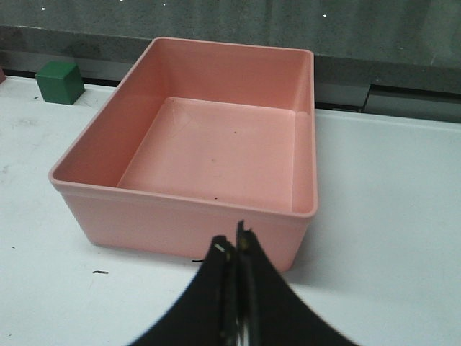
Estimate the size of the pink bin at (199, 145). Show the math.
Real size ≈ 23.5 cm
Opposite edges: (83, 130), (314, 163)
Size in pixels = √((314 - 83)² + (163 - 130)²) = 233 px
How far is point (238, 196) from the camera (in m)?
0.438
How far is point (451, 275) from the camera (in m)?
0.368
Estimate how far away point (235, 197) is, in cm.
43.7
